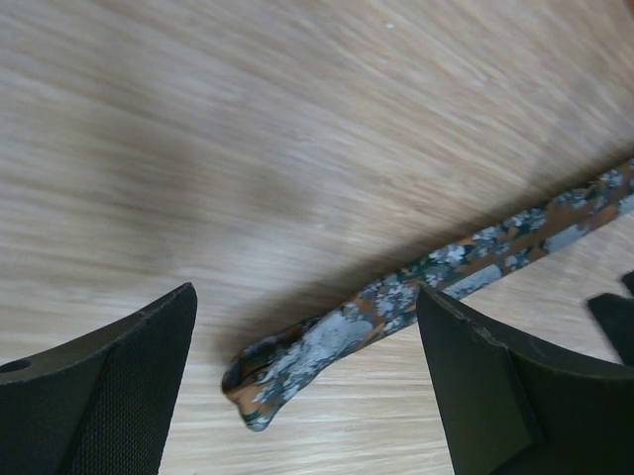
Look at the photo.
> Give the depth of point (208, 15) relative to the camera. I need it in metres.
0.133 m
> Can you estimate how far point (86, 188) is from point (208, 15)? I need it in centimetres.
7.4 cm
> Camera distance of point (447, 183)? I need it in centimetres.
21.2 cm
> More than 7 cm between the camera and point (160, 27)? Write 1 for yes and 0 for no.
1
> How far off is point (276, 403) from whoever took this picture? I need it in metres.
0.180 m
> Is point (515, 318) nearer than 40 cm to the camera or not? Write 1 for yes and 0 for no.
1
